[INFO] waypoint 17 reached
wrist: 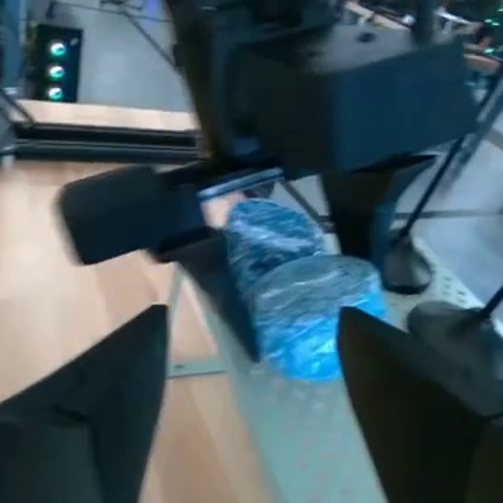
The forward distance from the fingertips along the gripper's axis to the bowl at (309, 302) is 9.0 centimeters.
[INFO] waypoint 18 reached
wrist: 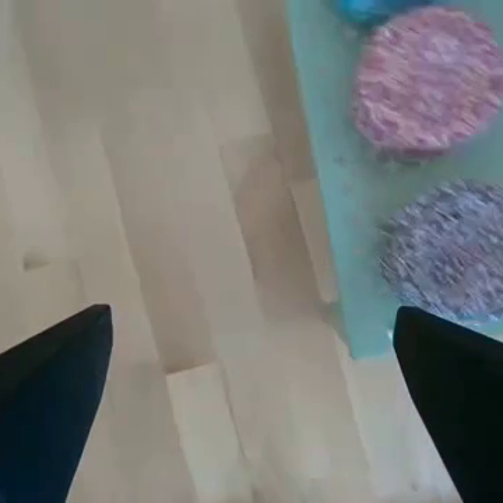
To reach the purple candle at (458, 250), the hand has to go right.
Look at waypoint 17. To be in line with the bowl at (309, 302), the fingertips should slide 3.2 centimeters right.
